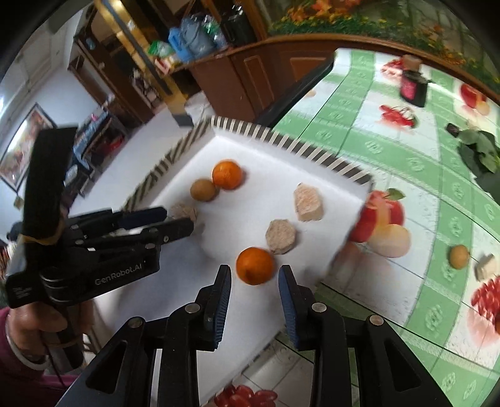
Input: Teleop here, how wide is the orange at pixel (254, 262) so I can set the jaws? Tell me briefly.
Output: It measures about 3.1cm.
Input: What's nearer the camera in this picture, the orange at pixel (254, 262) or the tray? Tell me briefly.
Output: the orange
